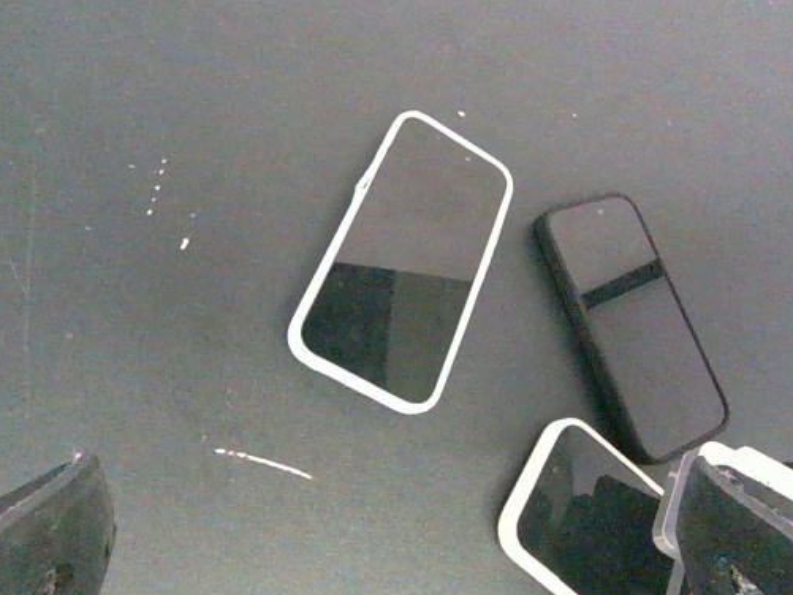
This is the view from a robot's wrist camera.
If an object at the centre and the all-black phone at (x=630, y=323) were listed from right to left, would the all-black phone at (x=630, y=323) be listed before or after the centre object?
before

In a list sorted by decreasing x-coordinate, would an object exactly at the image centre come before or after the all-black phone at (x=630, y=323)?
after

